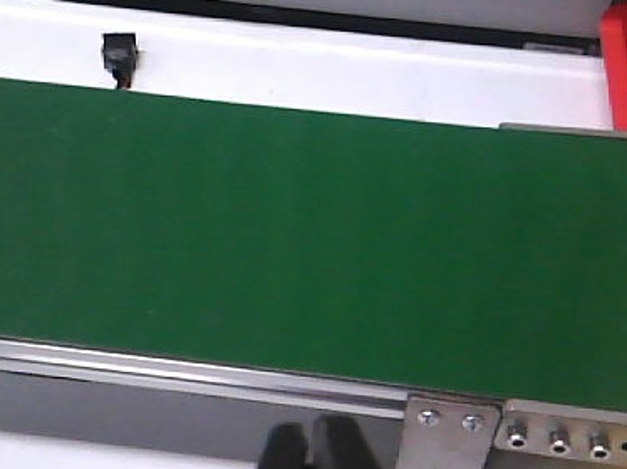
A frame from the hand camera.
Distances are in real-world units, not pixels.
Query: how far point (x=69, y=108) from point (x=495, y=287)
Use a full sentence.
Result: The segment joining point (x=69, y=108) and point (x=495, y=287) has a length of 0.213 m.
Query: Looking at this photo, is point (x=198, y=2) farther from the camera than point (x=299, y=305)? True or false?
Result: true
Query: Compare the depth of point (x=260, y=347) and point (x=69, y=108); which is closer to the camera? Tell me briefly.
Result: Depth-wise, of point (x=260, y=347) and point (x=69, y=108), the nearer is point (x=260, y=347).
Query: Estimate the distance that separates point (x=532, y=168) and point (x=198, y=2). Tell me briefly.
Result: Point (x=532, y=168) and point (x=198, y=2) sit about 0.299 m from each other.
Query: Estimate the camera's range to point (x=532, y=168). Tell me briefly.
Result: The photo places point (x=532, y=168) at a depth of 0.369 m.
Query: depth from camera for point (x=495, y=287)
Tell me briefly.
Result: Point (x=495, y=287) has a depth from the camera of 0.323 m.
